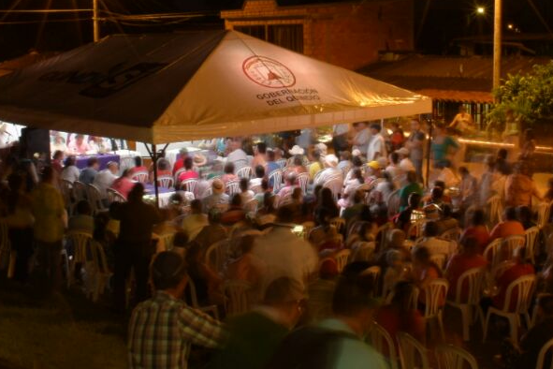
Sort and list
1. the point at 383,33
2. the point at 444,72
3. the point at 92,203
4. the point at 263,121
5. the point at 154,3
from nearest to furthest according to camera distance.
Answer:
the point at 263,121, the point at 92,203, the point at 444,72, the point at 383,33, the point at 154,3

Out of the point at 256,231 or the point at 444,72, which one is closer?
the point at 256,231

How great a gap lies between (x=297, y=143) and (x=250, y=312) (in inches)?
487

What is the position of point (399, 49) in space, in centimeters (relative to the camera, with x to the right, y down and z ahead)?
(521, -575, 3729)

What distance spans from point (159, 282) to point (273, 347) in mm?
859

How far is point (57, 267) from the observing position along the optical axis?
969 cm

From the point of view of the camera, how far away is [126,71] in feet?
34.7

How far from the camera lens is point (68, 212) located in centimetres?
1256

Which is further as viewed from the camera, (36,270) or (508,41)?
(508,41)

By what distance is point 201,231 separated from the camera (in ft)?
29.8

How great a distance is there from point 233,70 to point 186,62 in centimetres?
55

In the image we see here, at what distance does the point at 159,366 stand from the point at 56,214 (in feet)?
16.8

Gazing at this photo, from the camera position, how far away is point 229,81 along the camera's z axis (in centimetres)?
949

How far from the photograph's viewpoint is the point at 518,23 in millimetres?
52994

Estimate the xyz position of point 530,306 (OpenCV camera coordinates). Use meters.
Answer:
(2.33, 1.12, 8.12)

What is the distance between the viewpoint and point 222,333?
444 centimetres

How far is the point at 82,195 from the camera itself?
509 inches

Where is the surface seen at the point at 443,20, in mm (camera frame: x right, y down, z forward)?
(10447, -10292, 54631)

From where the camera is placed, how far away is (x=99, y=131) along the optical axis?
30.0 ft

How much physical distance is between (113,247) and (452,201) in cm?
491

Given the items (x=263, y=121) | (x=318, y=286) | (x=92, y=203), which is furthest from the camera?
(x=92, y=203)

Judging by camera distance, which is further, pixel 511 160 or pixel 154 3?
pixel 154 3

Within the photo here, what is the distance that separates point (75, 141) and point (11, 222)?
710 cm
